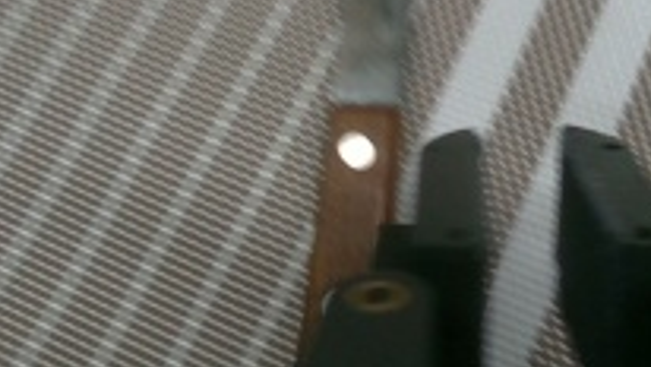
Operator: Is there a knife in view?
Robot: Yes.
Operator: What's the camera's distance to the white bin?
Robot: No white bin in view, so I can't say.
